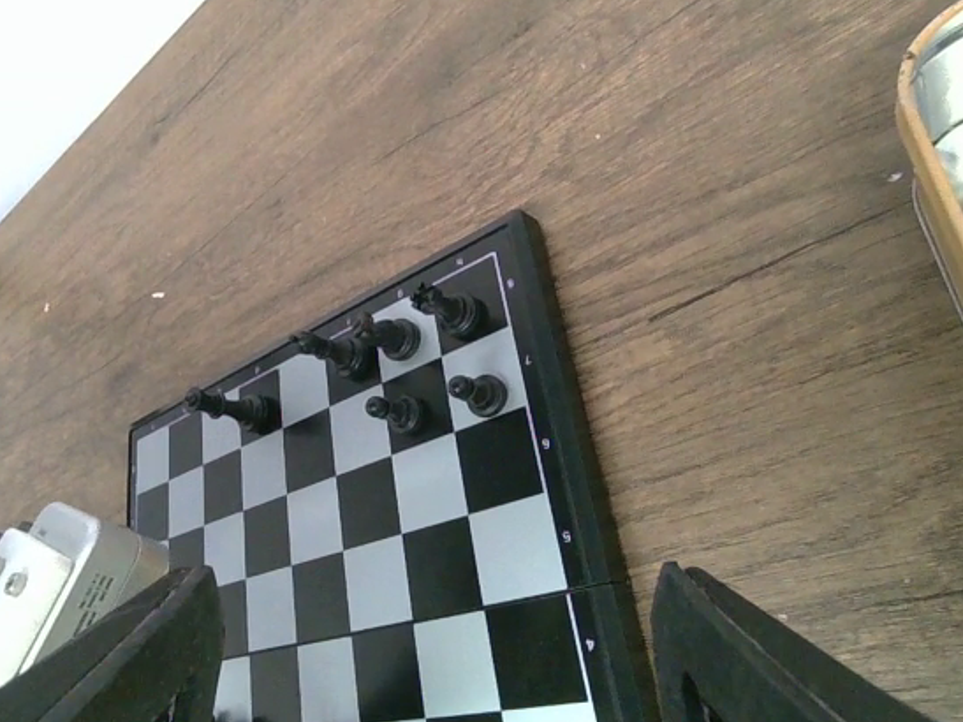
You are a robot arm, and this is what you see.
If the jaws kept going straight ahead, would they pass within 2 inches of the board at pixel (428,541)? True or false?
false
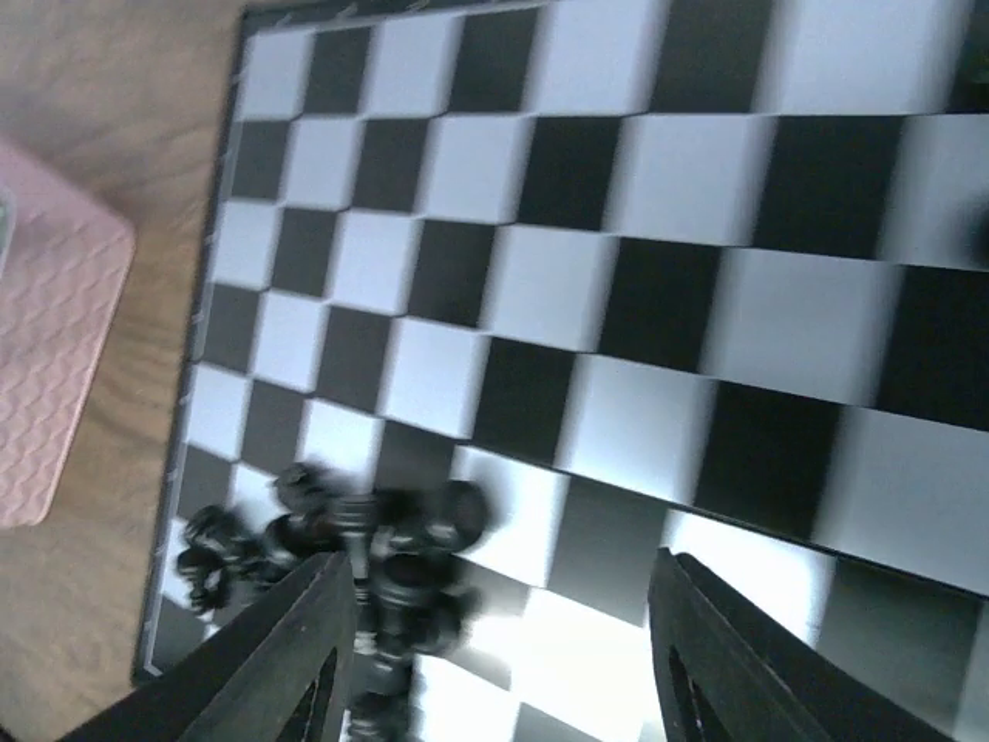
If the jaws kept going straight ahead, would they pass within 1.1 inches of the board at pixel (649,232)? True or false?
false
